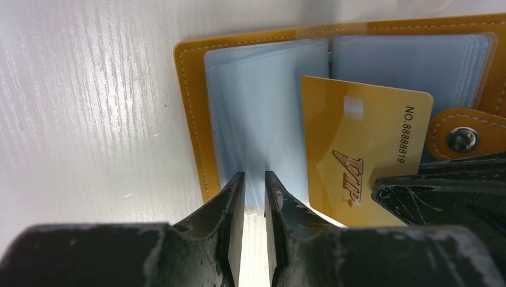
Which of the gold credit card near (x=366, y=119) or the metal snap could be slid left, as the camera sees it, without getting any closer to the other?
a) the metal snap b) the gold credit card
=> b
If you cut the photo in half but wanted to keep the metal snap, which half would you throw away, right or left?
a) right b) left
=> b
